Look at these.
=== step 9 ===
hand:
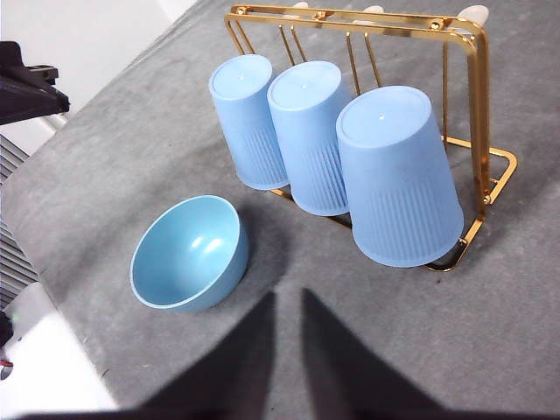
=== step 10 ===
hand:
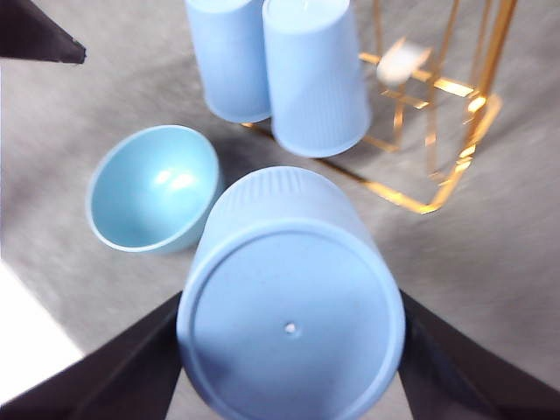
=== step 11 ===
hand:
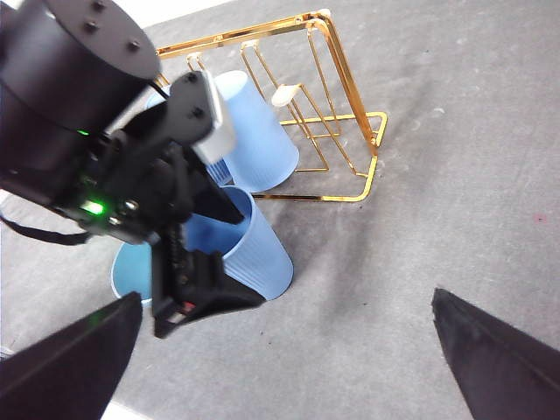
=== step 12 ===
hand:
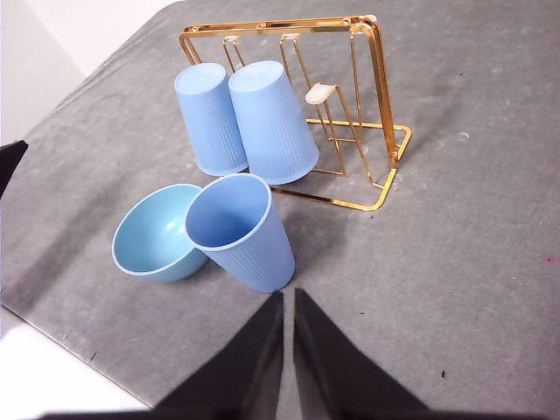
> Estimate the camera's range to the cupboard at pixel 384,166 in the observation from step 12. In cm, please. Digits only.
45.0
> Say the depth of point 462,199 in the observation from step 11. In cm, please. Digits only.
36.6
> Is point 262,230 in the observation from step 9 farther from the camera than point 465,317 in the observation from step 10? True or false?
true
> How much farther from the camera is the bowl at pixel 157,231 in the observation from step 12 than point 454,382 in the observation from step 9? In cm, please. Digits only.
20.4
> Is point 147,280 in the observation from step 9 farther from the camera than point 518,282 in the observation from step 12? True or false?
true
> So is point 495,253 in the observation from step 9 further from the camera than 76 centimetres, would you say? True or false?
false
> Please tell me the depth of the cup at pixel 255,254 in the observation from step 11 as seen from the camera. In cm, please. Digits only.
33.4
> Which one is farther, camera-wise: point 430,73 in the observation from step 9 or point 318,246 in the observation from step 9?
point 430,73 in the observation from step 9
